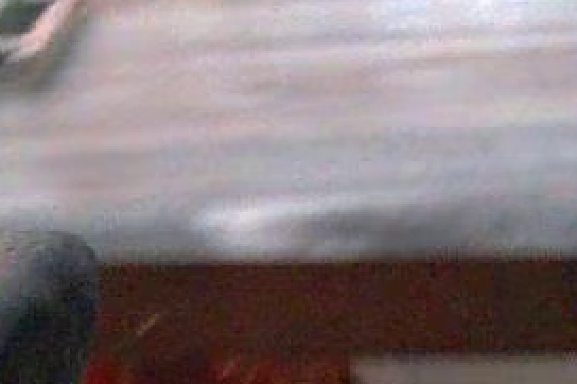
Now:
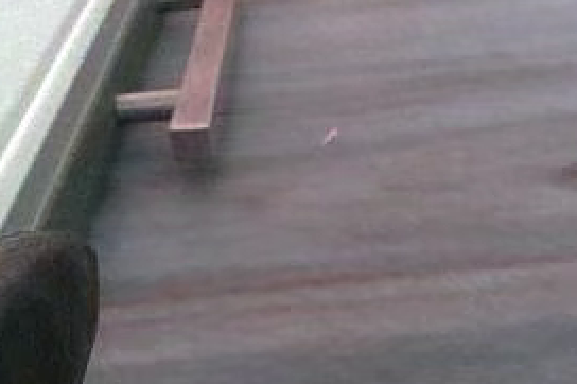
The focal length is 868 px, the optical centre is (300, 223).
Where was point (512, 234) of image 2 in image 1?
[208, 112]
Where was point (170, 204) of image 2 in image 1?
[12, 99]
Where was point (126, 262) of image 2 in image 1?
out of view
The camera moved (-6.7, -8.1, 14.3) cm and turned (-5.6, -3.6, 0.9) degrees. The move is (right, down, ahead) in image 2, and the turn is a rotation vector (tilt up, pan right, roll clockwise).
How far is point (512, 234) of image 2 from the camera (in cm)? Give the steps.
Match in image 1: (208, 112)
Lens distortion: small
Without the rotation = (208, 112) rotated by (5.6, 3.6, -0.9) degrees = (259, 26)
Disparity in x = 259 − 512 = -253 px
Pixels from centre = 259 − 300 = -41 px
Depth = (focal length × move right − pixels from centre × move ahead) / disparity = (868 × (-6.7) − (-41) × 14.3) / (-253) = (-5815.6 − (-586.3)) / (-253) = -5229.3 / (-253) = 20.7 cm
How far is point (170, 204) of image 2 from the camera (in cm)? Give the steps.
Match in image 1: (12, 99)
Lens distortion: small
Without the rotation = (12, 99) rotated by (5.6, 3.6, -0.9) degrees = (64, 18)
Disparity in y = 18 − 204 = -186 px
Pixels from centre = 18 − 223 = -205 px
Depth = (focal length × move down − pixels from centre × move ahead) / disparity = (868 × (-8.1) − (-205) × 14.3) / (-186) = (-7030.8 − (-2931.5)) / (-186) = -4099.3 / (-186) = 22.0 cm
